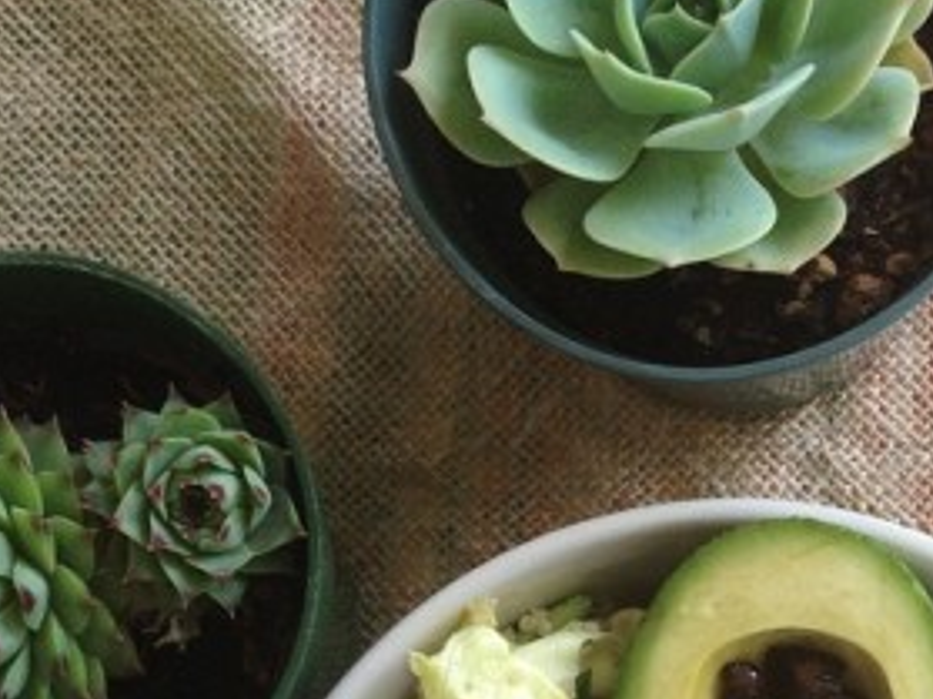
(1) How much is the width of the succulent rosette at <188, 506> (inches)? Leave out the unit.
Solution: 1.6
